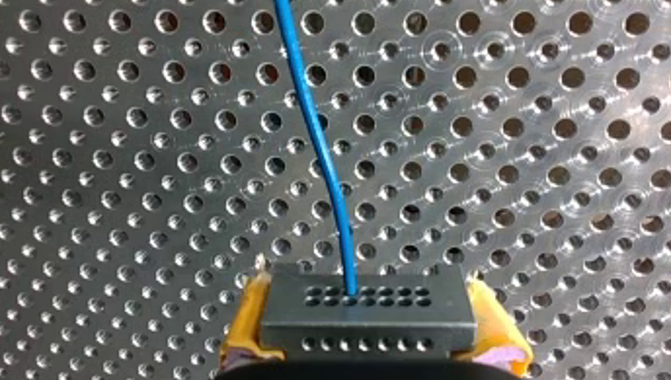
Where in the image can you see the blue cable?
(313, 119)

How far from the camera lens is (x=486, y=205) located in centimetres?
25.0

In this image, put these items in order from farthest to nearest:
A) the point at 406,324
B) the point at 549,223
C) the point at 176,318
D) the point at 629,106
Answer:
1. the point at 176,318
2. the point at 549,223
3. the point at 629,106
4. the point at 406,324

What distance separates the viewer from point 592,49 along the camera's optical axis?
22.0 cm

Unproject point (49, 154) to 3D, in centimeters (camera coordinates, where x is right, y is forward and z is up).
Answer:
(-13.1, 27.8, 1.6)

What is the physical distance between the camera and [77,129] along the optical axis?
0.270m

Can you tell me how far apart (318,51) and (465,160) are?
0.075m

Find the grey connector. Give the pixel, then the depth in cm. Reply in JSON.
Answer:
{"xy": [365, 306], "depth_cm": 11.2}

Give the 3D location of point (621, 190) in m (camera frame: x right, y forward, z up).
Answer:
(0.117, 0.238, 0.000)

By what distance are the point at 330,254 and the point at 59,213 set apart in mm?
135

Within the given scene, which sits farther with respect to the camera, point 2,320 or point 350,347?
point 2,320

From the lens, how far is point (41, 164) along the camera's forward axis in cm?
28.0

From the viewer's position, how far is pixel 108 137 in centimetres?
26.9

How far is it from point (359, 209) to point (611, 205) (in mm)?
107

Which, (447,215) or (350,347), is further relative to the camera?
(447,215)

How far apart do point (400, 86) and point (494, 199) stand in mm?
63

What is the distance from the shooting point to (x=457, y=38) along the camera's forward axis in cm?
22.7

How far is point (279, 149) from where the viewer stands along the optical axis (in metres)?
0.257

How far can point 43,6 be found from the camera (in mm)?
251
